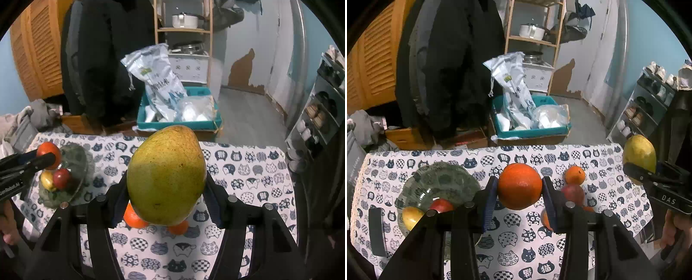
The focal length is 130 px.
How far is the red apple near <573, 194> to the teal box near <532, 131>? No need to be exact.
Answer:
That's roughly 12 inches.
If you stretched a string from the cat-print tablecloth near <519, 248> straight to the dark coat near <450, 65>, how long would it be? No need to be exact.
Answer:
Around 23 inches.
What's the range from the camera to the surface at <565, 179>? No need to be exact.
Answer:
I'd say 14 inches.
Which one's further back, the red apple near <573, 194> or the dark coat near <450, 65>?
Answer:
The dark coat, I'd say.
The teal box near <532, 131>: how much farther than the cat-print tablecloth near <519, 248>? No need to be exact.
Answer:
Looks like 13 inches.
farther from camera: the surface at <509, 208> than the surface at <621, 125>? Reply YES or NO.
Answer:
NO
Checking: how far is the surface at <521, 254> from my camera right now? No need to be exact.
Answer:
Roughly 8 inches.
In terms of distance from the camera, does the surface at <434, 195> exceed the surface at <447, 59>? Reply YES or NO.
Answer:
NO
